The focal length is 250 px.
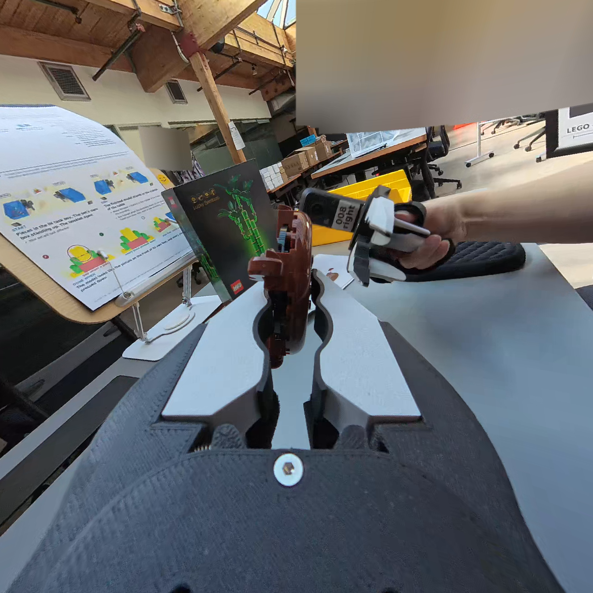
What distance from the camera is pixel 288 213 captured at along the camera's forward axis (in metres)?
0.117

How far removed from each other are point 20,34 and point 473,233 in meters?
5.559

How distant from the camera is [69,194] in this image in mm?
415

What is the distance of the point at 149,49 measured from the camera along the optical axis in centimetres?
406.6

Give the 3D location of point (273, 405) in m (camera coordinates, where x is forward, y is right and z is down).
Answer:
(0.296, -0.027, 0.129)

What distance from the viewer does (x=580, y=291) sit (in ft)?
1.305

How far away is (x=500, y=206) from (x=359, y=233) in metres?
0.163

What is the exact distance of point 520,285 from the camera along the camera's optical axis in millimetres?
325

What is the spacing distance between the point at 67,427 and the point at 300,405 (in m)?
0.398

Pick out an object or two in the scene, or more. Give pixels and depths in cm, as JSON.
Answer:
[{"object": "table", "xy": [449, 337], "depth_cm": 29.4}, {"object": "brown build", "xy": [285, 288], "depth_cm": 11.0}]

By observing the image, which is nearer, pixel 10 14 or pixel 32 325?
pixel 32 325

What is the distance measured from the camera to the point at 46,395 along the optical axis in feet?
3.147

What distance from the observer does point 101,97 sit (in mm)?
3831

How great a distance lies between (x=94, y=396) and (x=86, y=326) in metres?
0.876

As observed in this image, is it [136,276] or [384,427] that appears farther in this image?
[136,276]

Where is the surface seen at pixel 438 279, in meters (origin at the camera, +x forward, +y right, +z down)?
(0.391, 0.223, -0.027)

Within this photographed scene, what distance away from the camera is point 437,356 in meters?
0.278

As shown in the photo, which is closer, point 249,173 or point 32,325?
point 249,173
